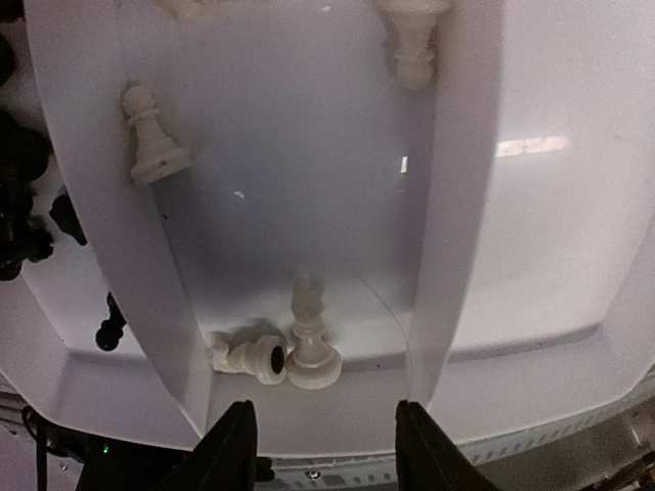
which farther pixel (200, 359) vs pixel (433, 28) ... pixel (200, 359)
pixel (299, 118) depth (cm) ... 8.0
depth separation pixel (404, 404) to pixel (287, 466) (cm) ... 11.0
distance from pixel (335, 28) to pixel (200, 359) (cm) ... 11.6
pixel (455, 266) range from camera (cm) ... 7.8
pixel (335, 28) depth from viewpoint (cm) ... 6.8
